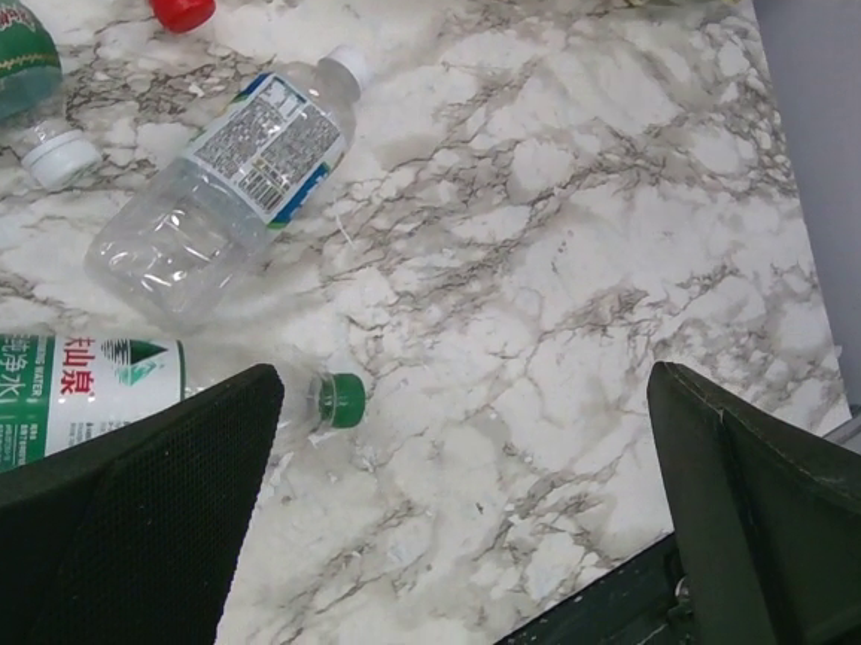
Prompt: Seen from the wrist camera, if the gripper carried a box over to the bottle at (x=192, y=231), which way would the gripper move, right or left?
Response: Left

Prompt: Does dragging the bottle at (x=192, y=231) leftward take it away from the middle of the image?
Response: Yes

Prompt: To tow the red cap at (x=183, y=5) further from the centre of the photo, which side of it should the rope be tied to, left or right?
Response: Left

